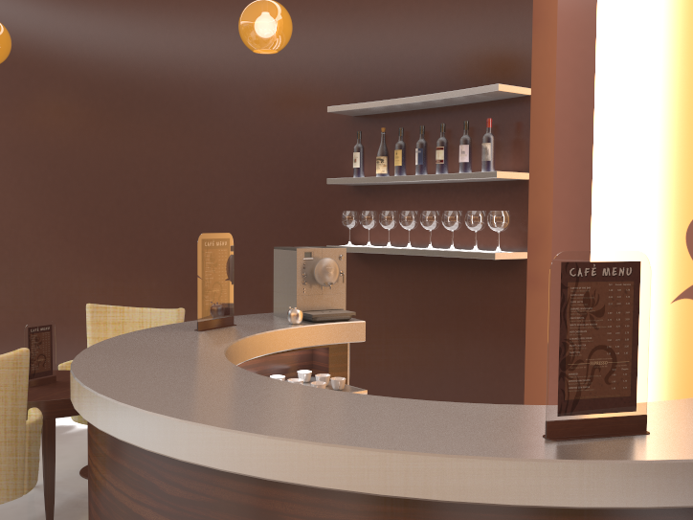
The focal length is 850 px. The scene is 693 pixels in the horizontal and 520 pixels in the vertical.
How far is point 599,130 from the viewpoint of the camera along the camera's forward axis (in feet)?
16.9

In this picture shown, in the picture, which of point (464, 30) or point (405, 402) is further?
point (464, 30)

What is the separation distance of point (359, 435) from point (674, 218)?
3347 millimetres

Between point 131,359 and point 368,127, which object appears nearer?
point 131,359

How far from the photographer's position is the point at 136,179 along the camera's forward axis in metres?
6.47

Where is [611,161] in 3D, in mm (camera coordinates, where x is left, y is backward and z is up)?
(-1575, -5077, 586)

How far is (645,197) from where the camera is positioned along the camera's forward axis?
4844 mm

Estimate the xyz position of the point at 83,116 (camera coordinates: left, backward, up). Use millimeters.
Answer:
(2051, -6623, 1120)

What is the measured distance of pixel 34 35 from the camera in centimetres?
674

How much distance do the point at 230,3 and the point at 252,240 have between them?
1.69m

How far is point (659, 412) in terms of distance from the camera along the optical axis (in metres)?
2.14

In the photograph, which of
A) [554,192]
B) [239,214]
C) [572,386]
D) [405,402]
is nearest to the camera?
[572,386]

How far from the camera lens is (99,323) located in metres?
5.51

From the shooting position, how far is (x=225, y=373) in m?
2.61

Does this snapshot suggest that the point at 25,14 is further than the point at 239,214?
Yes

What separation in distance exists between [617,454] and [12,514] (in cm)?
370

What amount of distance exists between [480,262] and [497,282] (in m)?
0.16

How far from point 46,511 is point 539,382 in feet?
8.72

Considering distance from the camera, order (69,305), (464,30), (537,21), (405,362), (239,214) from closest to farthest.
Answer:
1. (537,21)
2. (464,30)
3. (405,362)
4. (239,214)
5. (69,305)

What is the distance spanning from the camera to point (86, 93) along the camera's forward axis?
6604 mm

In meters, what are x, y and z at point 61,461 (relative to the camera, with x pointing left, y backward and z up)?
(1.84, -5.46, -1.30)

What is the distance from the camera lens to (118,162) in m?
6.53

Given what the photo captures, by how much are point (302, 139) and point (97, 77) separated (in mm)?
1916
